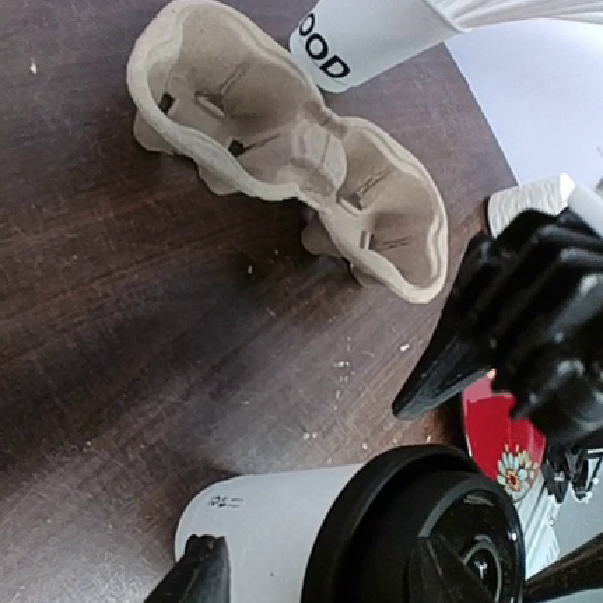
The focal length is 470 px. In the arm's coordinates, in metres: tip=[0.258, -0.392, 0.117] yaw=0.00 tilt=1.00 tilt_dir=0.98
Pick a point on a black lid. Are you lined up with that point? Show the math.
Black lid: pixel (416, 497)
Where the gripper would land if lowered vertically: (142, 515)
Gap right in the picture: about 0.026 m
Gap up in the picture: about 0.013 m
Picture right, in the arm's axes = (cos(yaw), sin(yaw)) = (cos(0.00), sin(0.00)) = (1.000, 0.000)
Picture up, in the arm's axes = (-sin(yaw), cos(yaw)) = (0.000, 1.000)
Move = gap right * picture right + gap up * picture up = 0.026 * (1.000, 0.000) + 0.013 * (0.000, 1.000) = (0.026, 0.013) m
Goal = tip + move = (0.258, -0.392) + (0.026, 0.013) = (0.284, -0.379) m
Distance to move = sqrt(0.026^2 + 0.013^2) = 0.029 m
Lined up (within 0.02 m)? 0.029 >= 0.02, so no
